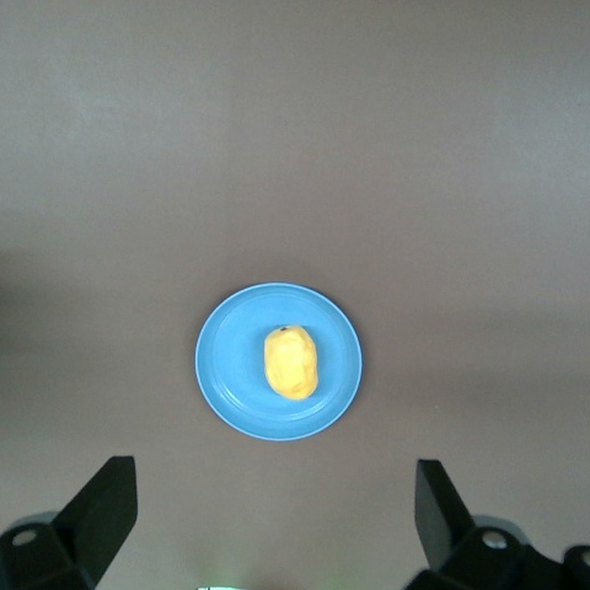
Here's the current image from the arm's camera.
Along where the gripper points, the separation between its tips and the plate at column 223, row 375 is 42 centimetres.
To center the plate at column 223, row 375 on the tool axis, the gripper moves 9 centimetres left and 9 centimetres down.
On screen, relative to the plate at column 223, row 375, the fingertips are lower.
